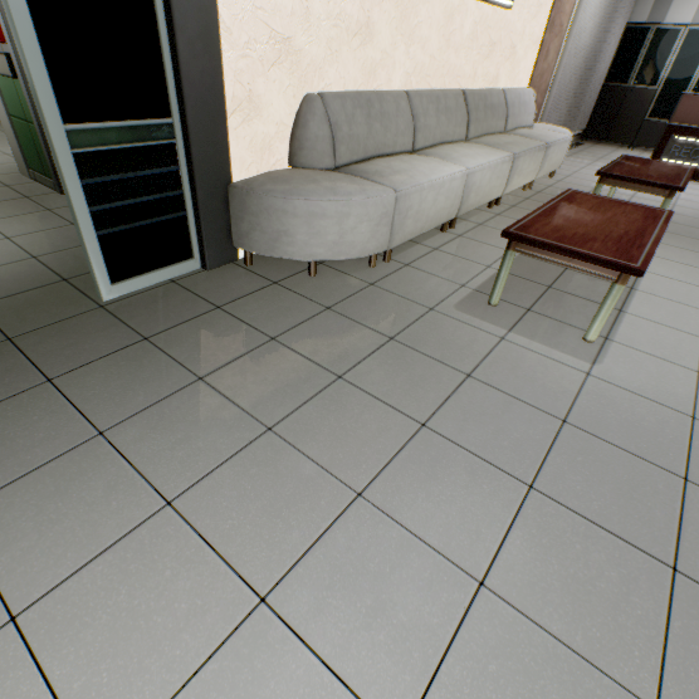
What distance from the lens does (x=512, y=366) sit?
7.62ft

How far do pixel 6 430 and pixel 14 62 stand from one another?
12.1ft

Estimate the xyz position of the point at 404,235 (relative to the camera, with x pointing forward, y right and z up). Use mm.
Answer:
(3287, 431, 909)

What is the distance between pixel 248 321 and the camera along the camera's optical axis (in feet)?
8.08

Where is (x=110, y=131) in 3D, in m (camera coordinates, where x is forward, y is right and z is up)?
(2.17, -1.31, 1.18)

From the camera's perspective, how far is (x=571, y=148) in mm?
8954

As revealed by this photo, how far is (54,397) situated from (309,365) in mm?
1210

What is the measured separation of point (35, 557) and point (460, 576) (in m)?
1.38

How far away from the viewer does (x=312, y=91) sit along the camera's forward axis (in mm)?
3100

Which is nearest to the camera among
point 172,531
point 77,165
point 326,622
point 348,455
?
point 326,622

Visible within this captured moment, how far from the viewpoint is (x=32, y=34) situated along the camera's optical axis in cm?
177

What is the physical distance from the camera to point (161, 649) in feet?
3.53

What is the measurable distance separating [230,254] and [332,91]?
155 centimetres

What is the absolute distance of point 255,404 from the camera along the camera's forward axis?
189 cm

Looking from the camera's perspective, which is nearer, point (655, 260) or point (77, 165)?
point (77, 165)

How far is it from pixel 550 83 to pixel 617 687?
8483 millimetres

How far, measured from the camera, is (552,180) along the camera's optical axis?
20.9ft

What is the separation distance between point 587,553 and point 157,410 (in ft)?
5.95

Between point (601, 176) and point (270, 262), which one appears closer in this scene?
point (270, 262)

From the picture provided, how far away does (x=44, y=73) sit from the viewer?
1.85 m

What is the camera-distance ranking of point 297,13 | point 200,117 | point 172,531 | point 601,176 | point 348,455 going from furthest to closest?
point 601,176 > point 297,13 > point 200,117 > point 348,455 > point 172,531

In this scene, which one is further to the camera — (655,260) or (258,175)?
(655,260)

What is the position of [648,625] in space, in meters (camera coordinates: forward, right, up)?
(1.27, 0.93, -0.86)
